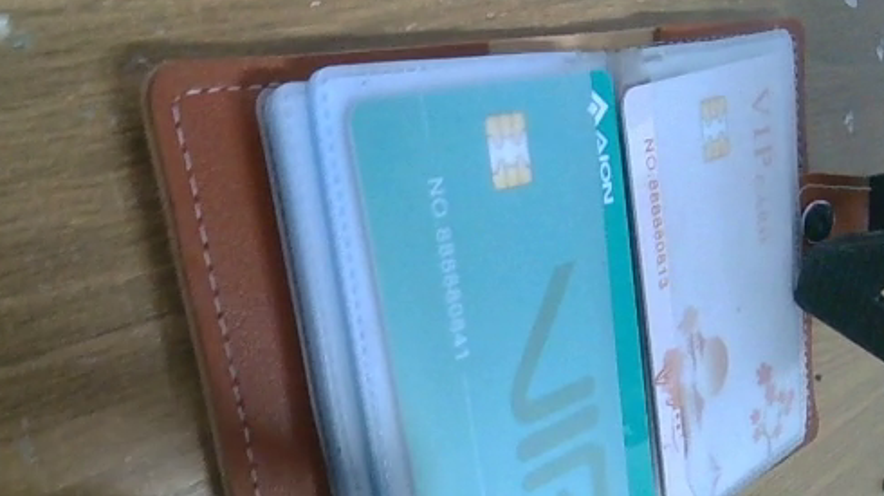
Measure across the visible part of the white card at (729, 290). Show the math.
Actual size ≈ 8.7 cm
Endpoints: (707, 70), (748, 479)
Size in the image = √((748 - 707)² + (479 - 70)²) = 411 px
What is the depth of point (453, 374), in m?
0.10
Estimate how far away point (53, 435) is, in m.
0.09
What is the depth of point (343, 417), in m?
0.10
